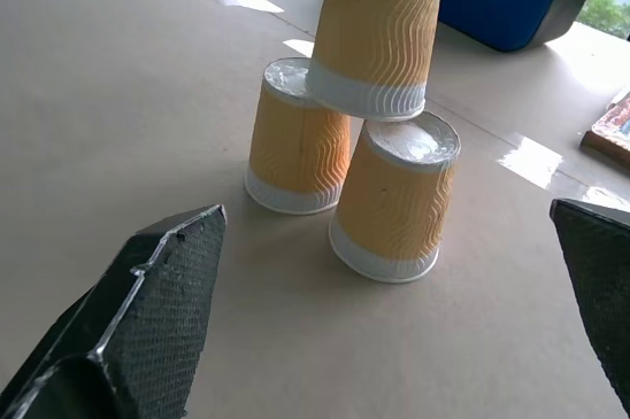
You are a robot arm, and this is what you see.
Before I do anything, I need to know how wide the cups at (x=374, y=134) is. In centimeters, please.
6 centimeters
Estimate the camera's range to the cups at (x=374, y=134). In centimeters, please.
24 centimeters
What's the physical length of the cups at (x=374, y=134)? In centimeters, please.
10 centimeters
